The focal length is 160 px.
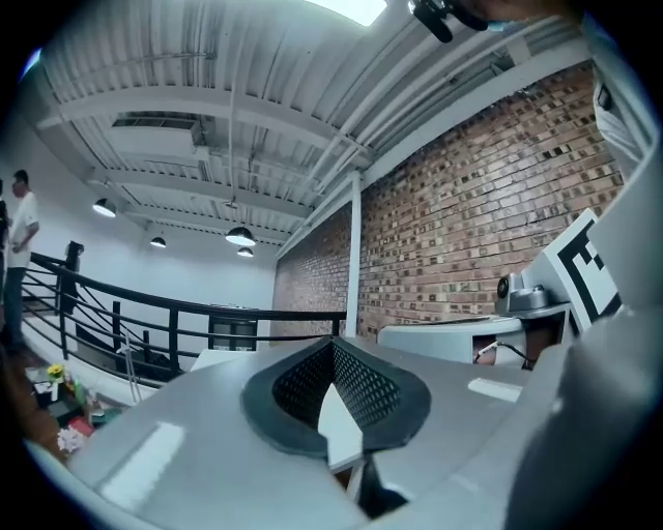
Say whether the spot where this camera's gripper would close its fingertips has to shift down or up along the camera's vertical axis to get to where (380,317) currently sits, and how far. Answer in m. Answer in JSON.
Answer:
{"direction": "down", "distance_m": 0.403}

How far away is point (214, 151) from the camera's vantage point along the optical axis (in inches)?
56.72

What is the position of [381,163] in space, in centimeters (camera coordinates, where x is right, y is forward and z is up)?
(53.9, 150.9, 110.3)

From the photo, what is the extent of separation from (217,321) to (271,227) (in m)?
4.450

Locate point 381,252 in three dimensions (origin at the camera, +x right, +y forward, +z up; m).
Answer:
(0.442, 1.371, 0.101)

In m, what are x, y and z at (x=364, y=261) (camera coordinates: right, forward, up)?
(0.319, 1.567, 0.019)

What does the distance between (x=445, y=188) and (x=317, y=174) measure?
6.310ft

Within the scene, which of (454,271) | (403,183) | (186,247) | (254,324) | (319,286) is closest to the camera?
(454,271)

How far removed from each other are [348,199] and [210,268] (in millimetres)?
5628

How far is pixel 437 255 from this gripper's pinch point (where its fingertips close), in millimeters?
1053

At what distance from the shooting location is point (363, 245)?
1.615 meters

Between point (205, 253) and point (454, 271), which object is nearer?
point (454, 271)

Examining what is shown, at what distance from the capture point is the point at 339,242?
2073mm

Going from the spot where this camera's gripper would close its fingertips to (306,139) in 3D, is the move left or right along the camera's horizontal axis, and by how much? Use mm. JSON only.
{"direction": "left", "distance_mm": 285}

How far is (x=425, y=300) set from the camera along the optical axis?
37.02 inches

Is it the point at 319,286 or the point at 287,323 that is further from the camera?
the point at 287,323

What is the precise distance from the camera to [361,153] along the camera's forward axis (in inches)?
62.70

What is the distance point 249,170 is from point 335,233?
59.01 inches

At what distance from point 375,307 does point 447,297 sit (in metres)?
0.629

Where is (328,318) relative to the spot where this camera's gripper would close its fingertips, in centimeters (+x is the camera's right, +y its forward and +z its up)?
(-4.3, 134.1, -47.5)

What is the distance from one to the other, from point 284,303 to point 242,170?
349.5 centimetres

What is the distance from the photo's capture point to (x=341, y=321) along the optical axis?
5.623ft

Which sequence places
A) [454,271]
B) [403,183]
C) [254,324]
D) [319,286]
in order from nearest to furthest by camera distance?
[454,271], [403,183], [319,286], [254,324]

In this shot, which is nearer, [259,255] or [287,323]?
[287,323]

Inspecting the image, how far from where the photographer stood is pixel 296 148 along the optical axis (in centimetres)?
181.2

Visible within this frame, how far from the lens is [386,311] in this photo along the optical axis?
1211 mm

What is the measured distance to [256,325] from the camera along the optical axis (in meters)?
5.985
